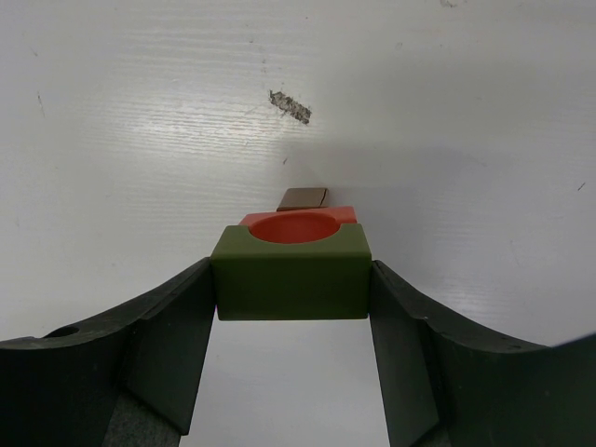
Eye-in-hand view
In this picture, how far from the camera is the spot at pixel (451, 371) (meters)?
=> 0.062m
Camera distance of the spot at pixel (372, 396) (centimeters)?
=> 30.0cm
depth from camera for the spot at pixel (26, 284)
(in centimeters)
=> 29.0cm
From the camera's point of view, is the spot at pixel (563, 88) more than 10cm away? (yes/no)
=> Yes
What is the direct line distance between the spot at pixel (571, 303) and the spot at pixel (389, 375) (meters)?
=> 0.237m
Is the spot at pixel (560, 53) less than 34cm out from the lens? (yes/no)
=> Yes
